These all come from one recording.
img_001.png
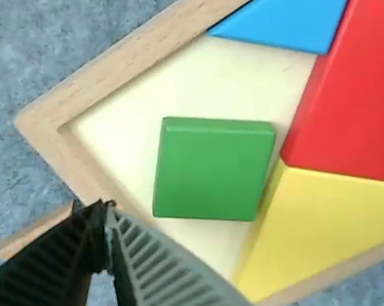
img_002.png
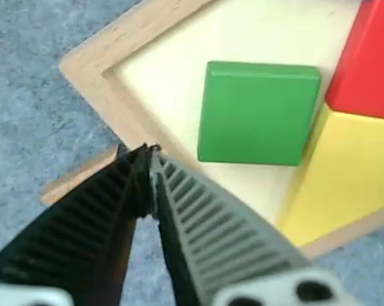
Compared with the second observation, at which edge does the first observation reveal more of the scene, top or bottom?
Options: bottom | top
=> top
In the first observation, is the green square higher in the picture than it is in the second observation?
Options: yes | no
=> no
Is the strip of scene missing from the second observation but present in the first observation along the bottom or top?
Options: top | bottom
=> top
